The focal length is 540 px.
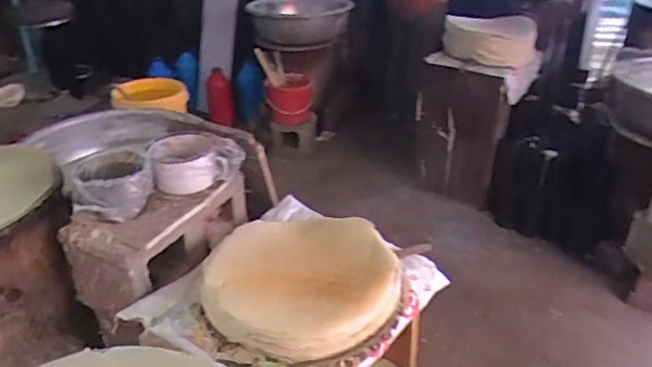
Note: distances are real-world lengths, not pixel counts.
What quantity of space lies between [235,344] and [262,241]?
0.259m

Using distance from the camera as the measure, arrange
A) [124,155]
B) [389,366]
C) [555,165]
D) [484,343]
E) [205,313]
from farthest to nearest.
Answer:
[555,165]
[484,343]
[389,366]
[124,155]
[205,313]

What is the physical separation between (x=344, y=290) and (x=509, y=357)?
4.082 feet

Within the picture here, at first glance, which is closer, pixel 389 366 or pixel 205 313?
pixel 205 313

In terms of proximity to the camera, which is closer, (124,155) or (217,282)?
(217,282)

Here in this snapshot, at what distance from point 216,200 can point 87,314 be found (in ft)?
1.246

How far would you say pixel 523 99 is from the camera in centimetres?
223.8

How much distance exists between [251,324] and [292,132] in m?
1.918

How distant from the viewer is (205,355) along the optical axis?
0.900 m

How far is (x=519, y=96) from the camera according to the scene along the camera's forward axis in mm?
2244

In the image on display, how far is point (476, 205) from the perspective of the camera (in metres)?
2.441

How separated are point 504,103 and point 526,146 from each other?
222 mm

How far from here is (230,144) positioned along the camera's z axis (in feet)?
3.911

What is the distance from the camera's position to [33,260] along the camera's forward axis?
1.056 m

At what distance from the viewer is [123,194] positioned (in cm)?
102.3

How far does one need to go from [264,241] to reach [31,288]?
18.77 inches

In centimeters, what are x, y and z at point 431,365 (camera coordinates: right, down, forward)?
(36.3, 62.7, 184.4)

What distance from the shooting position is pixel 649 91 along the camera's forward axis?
84.40 inches

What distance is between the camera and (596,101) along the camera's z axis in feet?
8.381

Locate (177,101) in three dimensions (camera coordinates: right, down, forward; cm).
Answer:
(-56.4, -30.9, 203.0)

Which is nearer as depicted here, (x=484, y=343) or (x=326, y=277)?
(x=326, y=277)

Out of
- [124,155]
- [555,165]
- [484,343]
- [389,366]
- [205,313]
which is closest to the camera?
[205,313]

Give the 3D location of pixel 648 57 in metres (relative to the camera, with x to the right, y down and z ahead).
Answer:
(1.326, -0.518, 2.205)
